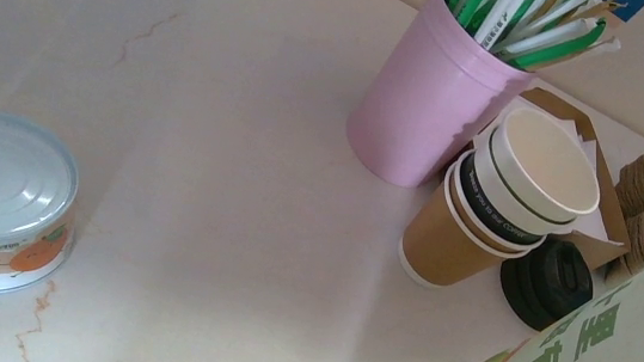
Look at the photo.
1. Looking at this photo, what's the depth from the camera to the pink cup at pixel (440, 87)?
36.5 cm
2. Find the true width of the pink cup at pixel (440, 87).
9.5 cm
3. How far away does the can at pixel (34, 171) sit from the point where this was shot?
23.7 cm
